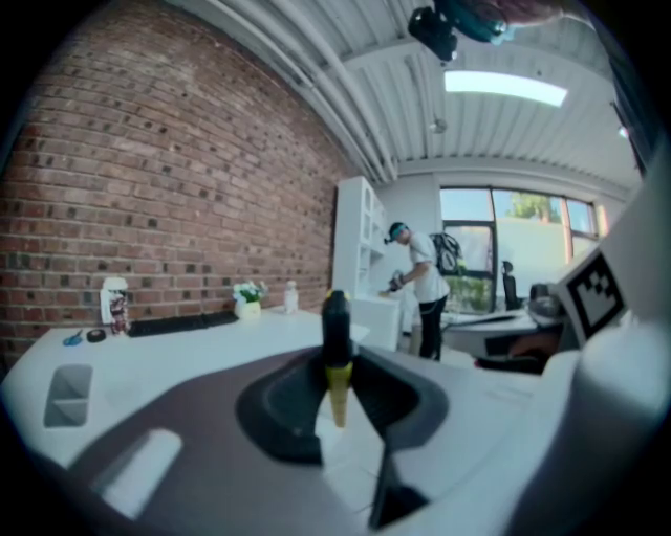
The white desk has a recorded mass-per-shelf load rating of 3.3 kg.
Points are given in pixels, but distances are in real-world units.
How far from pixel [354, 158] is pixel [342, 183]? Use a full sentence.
Pixel [342, 183] and pixel [354, 158] are 85.8 cm apart.
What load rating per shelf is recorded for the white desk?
The recorded load rating per shelf is 3.3 kg.
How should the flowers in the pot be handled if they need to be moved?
They should be lifted by the pot and kept upright, without gripping the blooms.
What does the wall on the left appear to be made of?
The wall appears to be made of bricks.
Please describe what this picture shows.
A wide-angle view from a gripper shows it at a white desk holding a black and yellow object, with a brick wall to the left and a person standing near white shelving and large windows in the background.
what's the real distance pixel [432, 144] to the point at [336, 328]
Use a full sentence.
Measured in 3D, the distance from pixel [432, 144] to the point at [336, 328] is 285.3 cm.
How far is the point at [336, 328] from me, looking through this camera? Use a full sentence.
In this image, the depth of the point at [336, 328] is roughly 7.0 cm.
